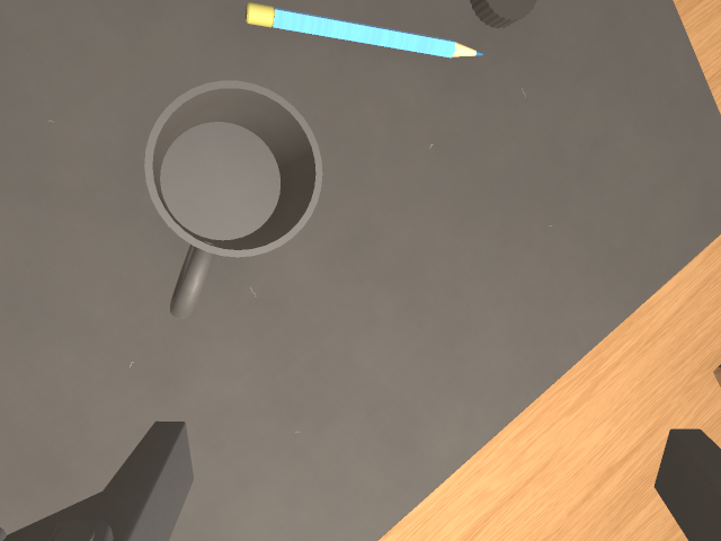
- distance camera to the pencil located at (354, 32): 316 millimeters
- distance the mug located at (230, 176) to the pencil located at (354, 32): 111 millimeters
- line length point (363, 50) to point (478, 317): 189 millimeters
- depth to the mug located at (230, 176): 308 millimeters
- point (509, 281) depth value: 378 millimeters
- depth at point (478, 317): 373 millimeters
